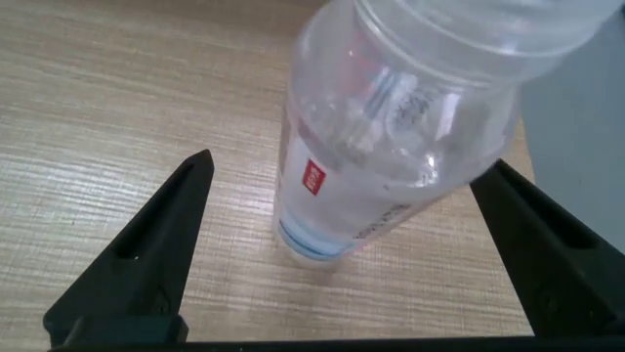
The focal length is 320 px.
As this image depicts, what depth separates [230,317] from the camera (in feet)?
0.641

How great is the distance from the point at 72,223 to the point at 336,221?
18.8cm

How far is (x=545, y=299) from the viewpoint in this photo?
0.263ft

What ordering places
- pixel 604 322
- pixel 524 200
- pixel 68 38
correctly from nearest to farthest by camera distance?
pixel 604 322 → pixel 524 200 → pixel 68 38

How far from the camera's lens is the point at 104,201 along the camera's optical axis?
20.8cm

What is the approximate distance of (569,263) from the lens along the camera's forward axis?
0.073 m

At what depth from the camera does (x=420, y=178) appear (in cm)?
7.3

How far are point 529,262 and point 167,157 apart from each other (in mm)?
217

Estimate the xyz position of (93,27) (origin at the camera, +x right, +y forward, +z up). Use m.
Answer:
(-0.180, 0.257, 0.119)

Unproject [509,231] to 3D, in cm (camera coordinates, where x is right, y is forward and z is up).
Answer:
(5.8, 9.4, -1.7)

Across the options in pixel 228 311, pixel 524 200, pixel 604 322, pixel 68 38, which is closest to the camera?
pixel 604 322

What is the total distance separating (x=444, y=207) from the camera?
0.246 meters

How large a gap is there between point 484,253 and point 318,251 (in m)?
0.155

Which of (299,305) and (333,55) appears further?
(299,305)

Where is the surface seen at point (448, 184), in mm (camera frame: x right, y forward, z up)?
(32, 76, -2)

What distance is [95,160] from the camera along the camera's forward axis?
217 mm

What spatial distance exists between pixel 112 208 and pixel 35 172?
2.24 inches

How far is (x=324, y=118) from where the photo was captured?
0.237 feet

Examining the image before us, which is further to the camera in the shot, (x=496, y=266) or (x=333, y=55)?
(x=496, y=266)

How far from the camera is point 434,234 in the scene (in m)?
0.237

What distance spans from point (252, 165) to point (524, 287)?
18.3 centimetres

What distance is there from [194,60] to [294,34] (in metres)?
0.091

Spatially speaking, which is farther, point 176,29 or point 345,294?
point 176,29
